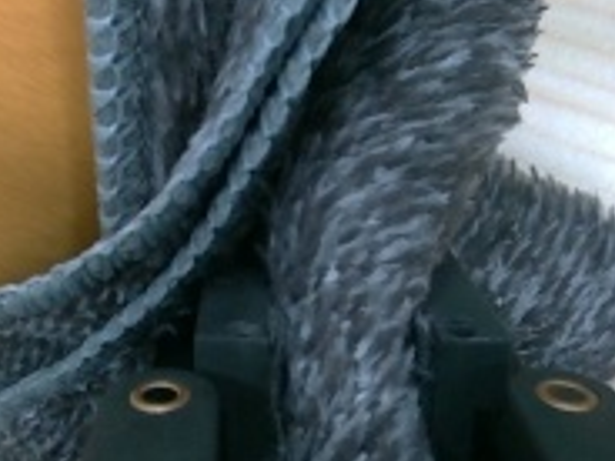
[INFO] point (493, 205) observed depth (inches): 4.3
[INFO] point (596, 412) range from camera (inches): 2.7
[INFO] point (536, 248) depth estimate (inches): 4.2
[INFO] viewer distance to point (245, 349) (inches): 2.9
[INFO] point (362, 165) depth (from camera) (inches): 3.1
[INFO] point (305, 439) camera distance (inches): 2.9
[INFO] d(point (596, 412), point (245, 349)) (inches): 1.3
